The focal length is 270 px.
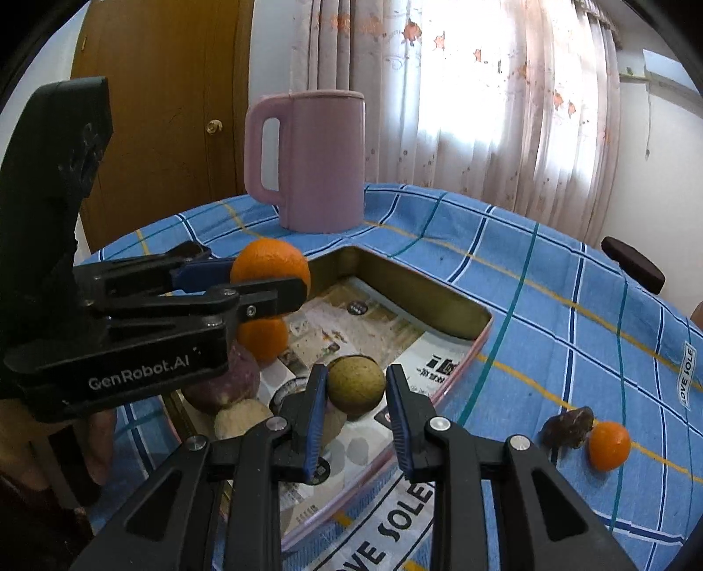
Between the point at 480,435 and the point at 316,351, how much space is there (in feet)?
0.433

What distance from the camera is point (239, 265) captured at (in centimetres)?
13.7

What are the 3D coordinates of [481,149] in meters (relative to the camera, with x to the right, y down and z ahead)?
(0.589, -0.707, 1.002)

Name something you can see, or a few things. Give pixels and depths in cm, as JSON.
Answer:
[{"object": "small tan-green round fruit", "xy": [356, 381], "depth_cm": 10.3}, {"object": "tray", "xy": [418, 286], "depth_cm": 21.6}, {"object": "dark fruit", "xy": [569, 426], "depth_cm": 11.2}]

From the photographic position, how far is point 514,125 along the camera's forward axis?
906 millimetres

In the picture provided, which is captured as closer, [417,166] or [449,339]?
[449,339]

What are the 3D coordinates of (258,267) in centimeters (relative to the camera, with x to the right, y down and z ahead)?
(-5.1, -1.8, 13.6)

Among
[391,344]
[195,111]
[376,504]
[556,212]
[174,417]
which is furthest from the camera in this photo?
[556,212]

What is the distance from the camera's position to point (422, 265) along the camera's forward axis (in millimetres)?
316

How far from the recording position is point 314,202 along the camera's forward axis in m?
0.363

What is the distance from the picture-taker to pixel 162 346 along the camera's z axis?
2.30 inches

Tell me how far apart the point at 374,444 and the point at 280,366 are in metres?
0.087

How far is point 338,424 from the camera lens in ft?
0.452

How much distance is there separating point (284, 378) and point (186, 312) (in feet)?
0.356

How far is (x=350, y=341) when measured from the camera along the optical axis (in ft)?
0.689

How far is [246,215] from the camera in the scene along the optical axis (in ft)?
1.334

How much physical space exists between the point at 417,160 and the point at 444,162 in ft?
0.532

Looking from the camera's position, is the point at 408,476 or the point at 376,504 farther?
the point at 376,504
